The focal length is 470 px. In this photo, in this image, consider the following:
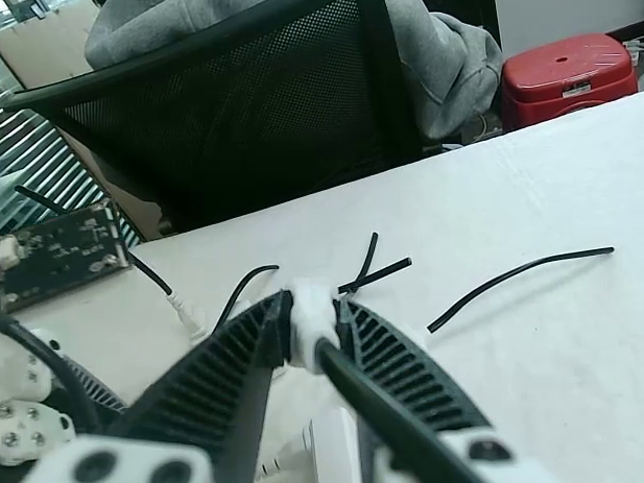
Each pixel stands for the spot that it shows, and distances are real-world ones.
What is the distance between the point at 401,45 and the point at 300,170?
19.1 cm

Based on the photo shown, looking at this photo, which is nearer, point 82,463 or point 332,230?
point 82,463

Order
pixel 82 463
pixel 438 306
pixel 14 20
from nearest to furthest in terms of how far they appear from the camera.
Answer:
pixel 82 463
pixel 438 306
pixel 14 20

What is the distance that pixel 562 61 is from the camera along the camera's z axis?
0.882 metres

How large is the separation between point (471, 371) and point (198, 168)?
1.422 feet

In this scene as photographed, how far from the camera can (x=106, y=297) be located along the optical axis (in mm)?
496

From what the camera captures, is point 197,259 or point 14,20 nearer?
point 197,259

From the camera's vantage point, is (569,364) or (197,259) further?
(197,259)

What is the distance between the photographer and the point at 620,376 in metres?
0.243

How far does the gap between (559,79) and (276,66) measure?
581mm

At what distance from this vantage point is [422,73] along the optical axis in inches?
21.85

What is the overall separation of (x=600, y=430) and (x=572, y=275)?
0.102m

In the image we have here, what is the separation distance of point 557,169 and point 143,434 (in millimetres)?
382

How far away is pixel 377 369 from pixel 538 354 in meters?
0.203

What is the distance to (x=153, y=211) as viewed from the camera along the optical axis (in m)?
0.793

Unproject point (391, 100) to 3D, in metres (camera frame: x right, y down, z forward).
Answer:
(0.083, -0.168, 0.564)

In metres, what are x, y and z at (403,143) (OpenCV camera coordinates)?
(0.105, -0.127, 0.611)

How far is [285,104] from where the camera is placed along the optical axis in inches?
21.15

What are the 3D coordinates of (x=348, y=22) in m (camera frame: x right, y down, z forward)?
(0.027, -0.225, 0.485)

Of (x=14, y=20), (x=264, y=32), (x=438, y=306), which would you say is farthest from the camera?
(x=14, y=20)

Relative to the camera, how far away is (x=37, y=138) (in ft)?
2.785

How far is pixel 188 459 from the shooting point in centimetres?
7.6

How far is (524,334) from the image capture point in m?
0.281
